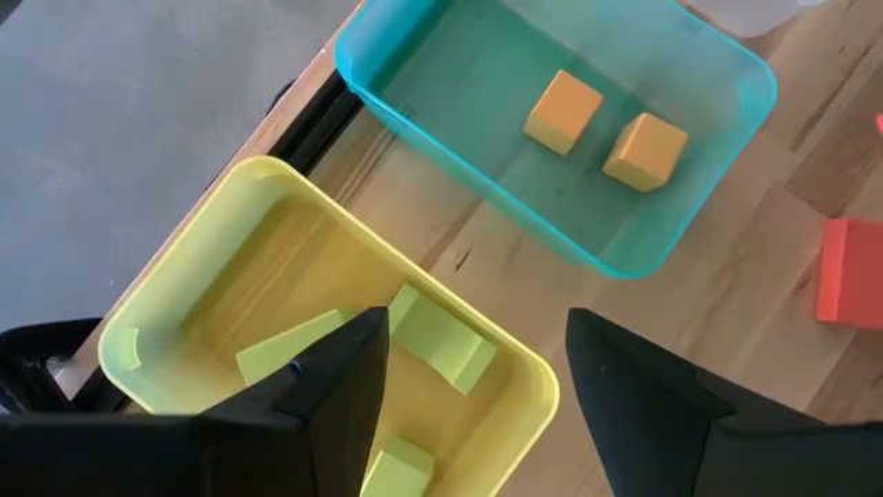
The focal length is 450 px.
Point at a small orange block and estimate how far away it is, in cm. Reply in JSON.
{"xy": [562, 112], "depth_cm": 24.3}
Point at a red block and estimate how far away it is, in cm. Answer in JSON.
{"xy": [850, 282], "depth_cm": 24.9}
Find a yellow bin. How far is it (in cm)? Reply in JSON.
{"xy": [273, 260], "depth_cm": 26.6}
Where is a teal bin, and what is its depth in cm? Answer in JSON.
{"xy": [449, 62], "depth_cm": 27.6}
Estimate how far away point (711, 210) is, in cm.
26.8
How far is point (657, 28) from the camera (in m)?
0.230
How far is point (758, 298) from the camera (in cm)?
26.1
